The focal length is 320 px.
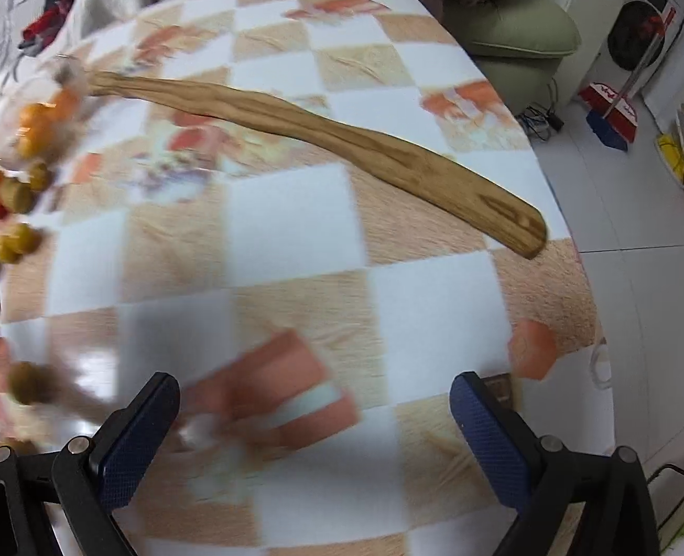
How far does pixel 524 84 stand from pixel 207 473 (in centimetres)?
89.7

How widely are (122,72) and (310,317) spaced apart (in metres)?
0.311

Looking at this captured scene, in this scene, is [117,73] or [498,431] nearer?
[498,431]

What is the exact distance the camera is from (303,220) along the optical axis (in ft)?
0.527

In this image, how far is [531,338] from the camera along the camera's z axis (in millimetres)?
141

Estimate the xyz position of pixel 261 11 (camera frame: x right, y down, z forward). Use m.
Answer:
(-0.075, -0.275, 0.239)

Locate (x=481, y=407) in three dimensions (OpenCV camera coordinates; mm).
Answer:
(45, 40, 88)

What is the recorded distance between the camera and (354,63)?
0.674 ft

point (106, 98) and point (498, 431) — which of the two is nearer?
point (498, 431)

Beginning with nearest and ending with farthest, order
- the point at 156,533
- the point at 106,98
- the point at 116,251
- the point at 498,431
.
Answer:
the point at 498,431
the point at 156,533
the point at 116,251
the point at 106,98

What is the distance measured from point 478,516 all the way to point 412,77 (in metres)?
0.274

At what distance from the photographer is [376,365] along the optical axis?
13.8cm

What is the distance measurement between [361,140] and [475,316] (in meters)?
0.110

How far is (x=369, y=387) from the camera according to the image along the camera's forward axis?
0.135m

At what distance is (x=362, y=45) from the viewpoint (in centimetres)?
21.4

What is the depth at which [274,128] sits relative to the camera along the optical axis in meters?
0.173

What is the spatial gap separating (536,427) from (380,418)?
8.2cm

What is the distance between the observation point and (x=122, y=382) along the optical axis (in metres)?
0.130

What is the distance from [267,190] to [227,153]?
0.132ft

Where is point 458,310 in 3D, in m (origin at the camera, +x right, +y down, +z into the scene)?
(0.056, 0.015, 0.147)

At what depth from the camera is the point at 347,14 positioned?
0.765ft

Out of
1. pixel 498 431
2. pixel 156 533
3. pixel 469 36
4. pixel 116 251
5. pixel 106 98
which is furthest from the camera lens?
pixel 469 36

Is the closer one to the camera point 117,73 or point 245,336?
point 245,336
